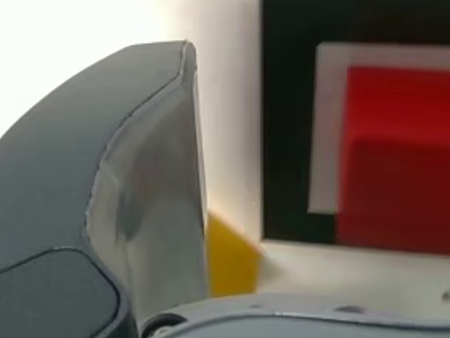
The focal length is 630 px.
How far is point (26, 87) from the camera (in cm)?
22.8
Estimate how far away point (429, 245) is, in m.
0.18
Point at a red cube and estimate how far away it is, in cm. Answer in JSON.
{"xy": [426, 152], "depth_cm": 16.5}
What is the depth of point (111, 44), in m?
0.21
